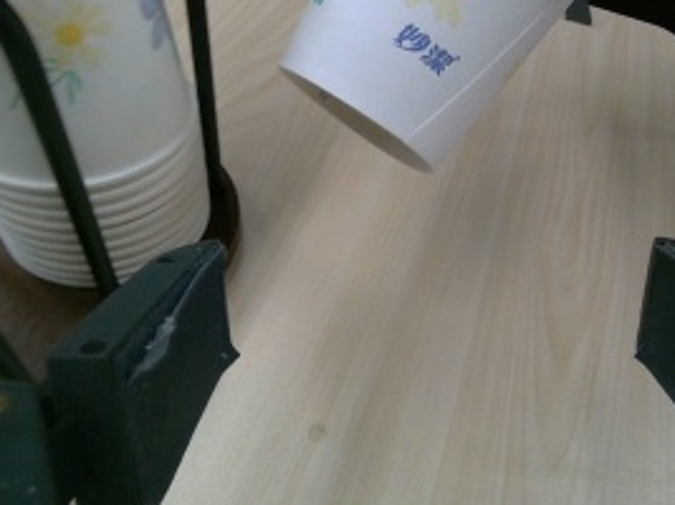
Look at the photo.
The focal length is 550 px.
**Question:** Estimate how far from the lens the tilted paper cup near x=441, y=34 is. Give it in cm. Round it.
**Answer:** 13 cm.

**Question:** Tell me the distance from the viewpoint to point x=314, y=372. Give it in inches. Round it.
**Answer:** 8 in.

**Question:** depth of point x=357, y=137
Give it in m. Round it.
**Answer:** 0.29 m.

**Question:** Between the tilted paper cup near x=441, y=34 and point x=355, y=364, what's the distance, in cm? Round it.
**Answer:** 12 cm.

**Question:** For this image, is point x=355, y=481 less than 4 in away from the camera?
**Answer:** No.

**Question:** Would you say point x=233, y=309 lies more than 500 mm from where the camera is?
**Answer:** No.

